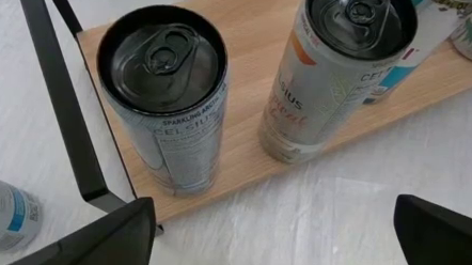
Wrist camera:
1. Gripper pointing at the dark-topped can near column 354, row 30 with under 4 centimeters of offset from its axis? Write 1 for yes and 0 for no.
0
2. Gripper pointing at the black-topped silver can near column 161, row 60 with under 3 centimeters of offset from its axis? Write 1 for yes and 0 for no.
0
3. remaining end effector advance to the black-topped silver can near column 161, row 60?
58 millimeters
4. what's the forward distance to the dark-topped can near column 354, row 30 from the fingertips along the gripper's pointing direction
77 millimeters
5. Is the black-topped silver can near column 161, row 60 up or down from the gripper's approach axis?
up
